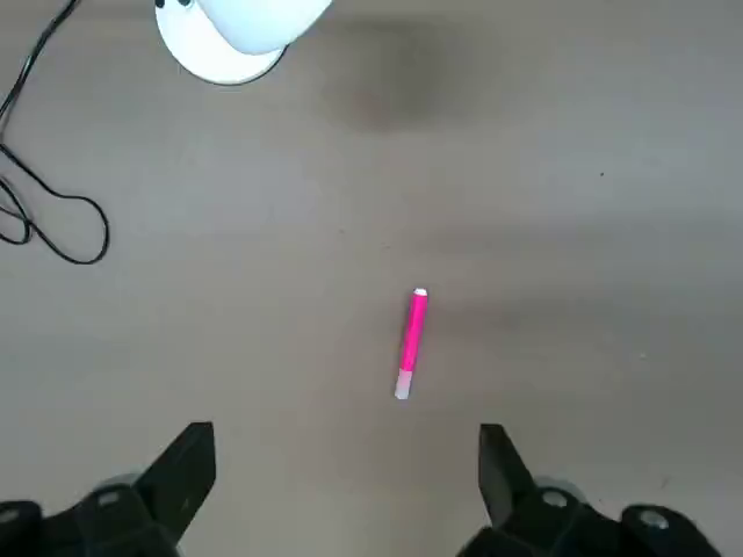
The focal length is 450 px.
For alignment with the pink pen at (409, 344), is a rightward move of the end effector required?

yes

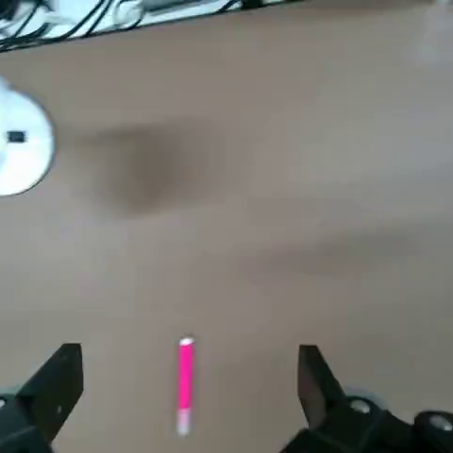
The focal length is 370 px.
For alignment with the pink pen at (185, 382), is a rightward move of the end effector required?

no

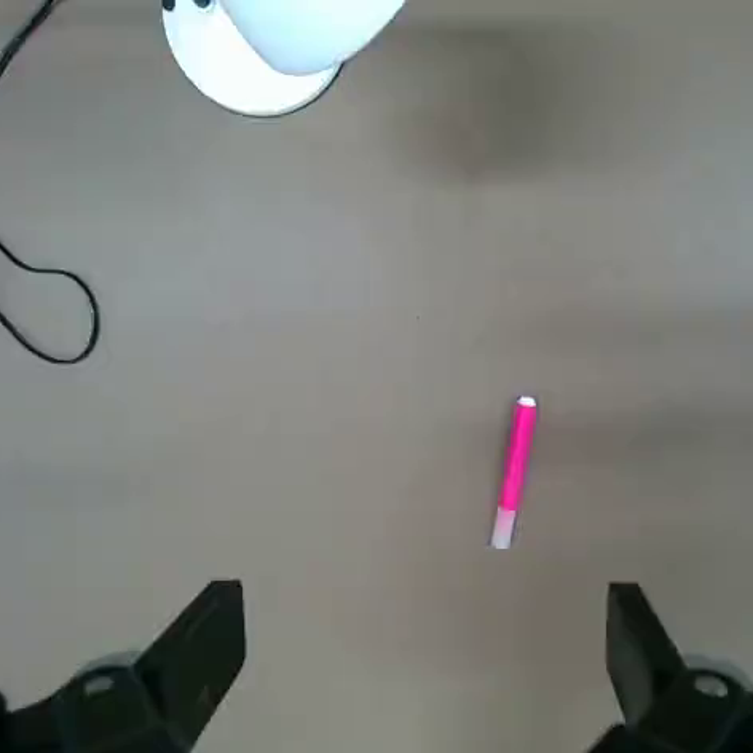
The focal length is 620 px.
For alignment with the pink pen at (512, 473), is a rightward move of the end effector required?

yes

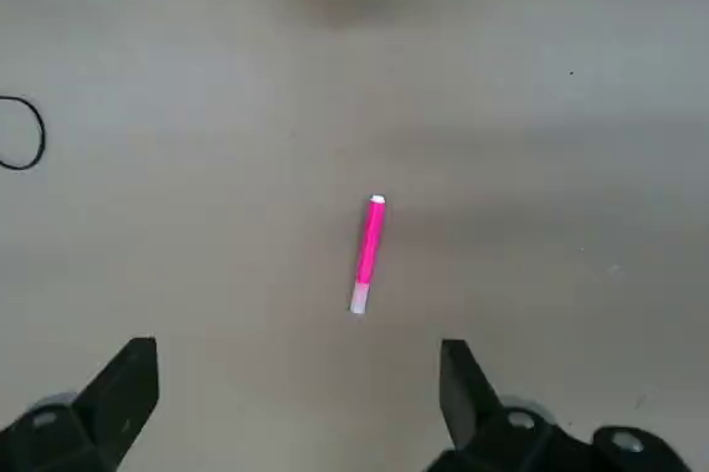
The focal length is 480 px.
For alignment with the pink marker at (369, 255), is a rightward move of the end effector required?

yes

